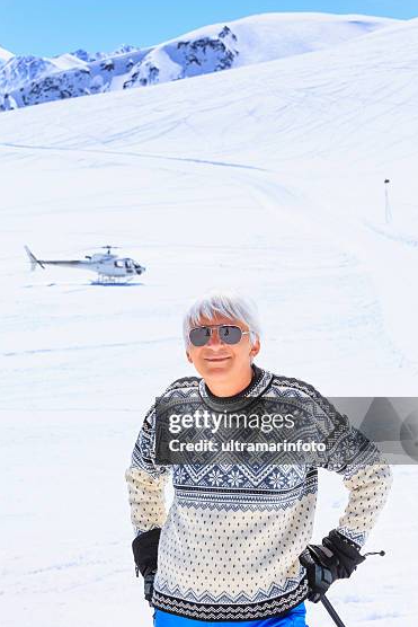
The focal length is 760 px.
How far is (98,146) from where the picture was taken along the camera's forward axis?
47026mm

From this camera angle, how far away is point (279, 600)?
2129mm

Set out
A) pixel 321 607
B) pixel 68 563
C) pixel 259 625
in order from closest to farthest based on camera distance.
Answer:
1. pixel 259 625
2. pixel 321 607
3. pixel 68 563

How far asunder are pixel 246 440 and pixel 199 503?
0.22 metres

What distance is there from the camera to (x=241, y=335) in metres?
2.19

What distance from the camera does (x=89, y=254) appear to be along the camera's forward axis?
2247cm

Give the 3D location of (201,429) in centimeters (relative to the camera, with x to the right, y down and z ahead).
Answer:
(-2, 34, 222)

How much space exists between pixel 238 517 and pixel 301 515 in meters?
0.19

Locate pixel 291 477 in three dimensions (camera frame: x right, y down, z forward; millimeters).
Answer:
(230, 458, 2134)

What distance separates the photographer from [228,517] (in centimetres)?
211

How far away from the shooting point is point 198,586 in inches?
84.0

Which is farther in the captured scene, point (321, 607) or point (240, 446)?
point (321, 607)

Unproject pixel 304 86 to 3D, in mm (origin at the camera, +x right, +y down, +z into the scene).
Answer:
(6124, -14516, 48954)

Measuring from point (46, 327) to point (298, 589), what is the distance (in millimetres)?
11063

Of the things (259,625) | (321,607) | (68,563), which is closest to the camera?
(259,625)

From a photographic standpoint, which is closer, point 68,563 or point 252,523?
point 252,523

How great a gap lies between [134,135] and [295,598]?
4739 cm

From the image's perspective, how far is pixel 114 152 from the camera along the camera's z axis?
44.1 m

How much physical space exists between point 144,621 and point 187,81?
197 feet

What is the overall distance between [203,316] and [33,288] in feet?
49.7

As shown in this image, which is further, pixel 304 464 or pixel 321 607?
pixel 321 607

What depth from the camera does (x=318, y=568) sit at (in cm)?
224

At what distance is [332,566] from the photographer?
2.23 meters
